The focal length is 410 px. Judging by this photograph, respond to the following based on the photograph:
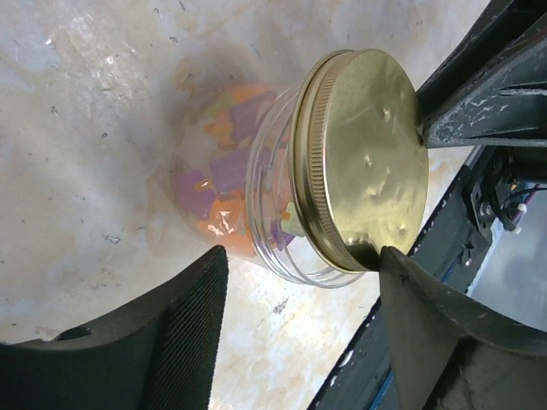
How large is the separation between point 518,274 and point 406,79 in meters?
0.467

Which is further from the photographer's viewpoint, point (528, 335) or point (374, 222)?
point (374, 222)

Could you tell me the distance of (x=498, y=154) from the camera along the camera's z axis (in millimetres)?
388

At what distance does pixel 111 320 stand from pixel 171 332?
0.040 feet

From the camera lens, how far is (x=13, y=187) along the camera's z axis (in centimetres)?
14.1

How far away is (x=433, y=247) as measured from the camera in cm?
34.2

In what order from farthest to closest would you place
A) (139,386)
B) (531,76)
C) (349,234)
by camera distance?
(531,76) > (349,234) > (139,386)

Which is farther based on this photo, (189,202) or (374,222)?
(189,202)

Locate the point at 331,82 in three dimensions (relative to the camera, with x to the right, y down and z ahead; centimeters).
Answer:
(1.9, -3.9, 12.9)

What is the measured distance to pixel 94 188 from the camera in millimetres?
158

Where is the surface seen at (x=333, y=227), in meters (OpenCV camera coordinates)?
(0.020, 0.007, 0.131)

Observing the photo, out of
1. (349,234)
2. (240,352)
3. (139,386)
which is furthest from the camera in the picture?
(240,352)

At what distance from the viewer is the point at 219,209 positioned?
0.162 metres

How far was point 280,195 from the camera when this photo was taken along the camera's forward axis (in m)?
0.138

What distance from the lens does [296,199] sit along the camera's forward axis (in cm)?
13.3

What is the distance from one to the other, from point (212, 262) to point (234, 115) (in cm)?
6.8

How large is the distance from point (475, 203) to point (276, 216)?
0.983 ft

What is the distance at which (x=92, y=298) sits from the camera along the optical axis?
6.45 inches

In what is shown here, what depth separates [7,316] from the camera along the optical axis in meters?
0.146

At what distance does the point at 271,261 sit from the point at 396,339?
0.178 ft

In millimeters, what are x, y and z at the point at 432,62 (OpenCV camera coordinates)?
(121, -108, 300)

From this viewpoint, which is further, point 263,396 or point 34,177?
point 263,396
